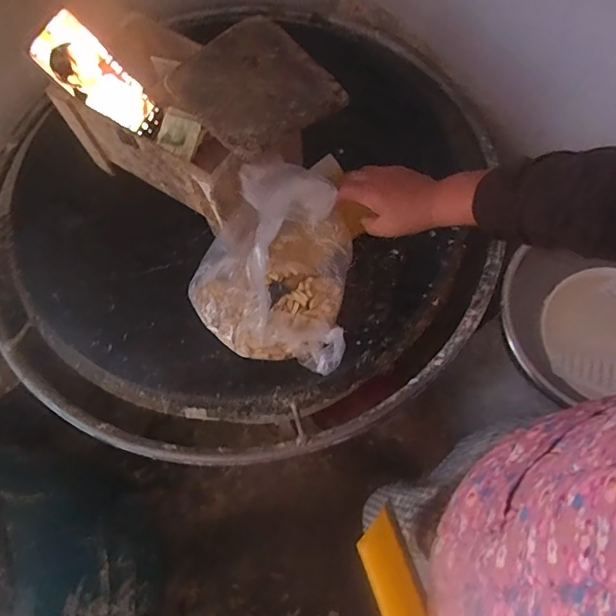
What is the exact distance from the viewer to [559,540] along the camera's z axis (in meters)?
0.24

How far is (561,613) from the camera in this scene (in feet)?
0.74

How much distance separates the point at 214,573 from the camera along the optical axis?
1157 mm

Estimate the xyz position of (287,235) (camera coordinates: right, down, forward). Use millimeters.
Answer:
(-26, -93, 599)

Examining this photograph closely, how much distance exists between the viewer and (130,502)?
45.47 inches

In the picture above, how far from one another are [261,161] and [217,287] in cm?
15.5

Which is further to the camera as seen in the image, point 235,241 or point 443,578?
point 235,241

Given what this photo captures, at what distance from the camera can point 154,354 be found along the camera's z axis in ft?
1.86

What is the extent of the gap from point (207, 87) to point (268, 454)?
1.425ft

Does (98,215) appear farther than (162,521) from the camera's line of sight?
No

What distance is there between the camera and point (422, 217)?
0.50m

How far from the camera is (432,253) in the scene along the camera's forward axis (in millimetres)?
616

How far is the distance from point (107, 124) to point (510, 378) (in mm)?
692

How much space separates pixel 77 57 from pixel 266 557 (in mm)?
1166

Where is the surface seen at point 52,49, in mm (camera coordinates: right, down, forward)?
(-287, -291, 519)

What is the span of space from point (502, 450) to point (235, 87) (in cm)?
46.6

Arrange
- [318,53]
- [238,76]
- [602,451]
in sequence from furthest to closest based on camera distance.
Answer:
[318,53], [238,76], [602,451]

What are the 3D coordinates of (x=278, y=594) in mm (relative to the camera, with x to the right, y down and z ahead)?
(-74, 722, 1163)

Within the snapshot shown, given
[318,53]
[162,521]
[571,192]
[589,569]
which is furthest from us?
[162,521]

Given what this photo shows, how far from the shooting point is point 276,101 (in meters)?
0.51

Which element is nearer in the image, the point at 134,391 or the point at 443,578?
the point at 443,578

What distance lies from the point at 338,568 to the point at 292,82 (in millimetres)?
1154

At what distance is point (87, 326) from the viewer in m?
0.58
